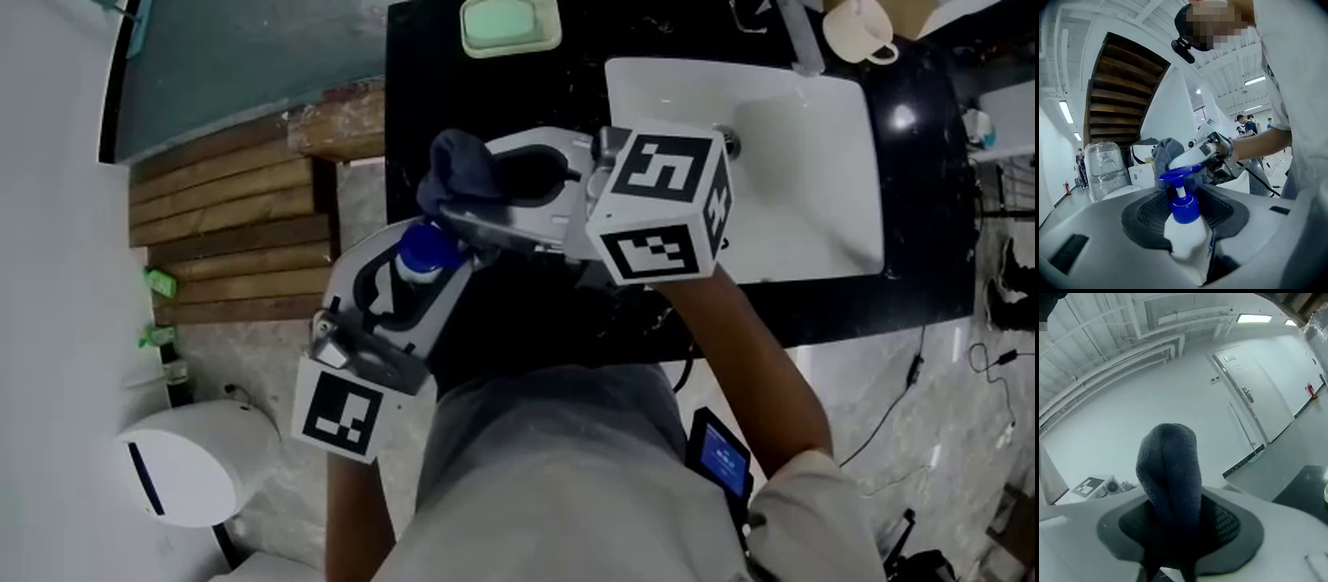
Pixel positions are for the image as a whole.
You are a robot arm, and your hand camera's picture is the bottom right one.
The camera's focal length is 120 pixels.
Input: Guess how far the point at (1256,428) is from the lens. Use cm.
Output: Approximately 183.4 cm.
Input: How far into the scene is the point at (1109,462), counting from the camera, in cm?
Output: Around 163.7 cm.
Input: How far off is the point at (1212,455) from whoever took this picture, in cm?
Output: The point at (1212,455) sits about 176.1 cm away.
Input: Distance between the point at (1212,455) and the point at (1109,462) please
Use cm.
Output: Around 158.6 cm.
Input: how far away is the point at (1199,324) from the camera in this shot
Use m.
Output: I'd say 1.476 m.
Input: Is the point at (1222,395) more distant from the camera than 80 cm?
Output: yes
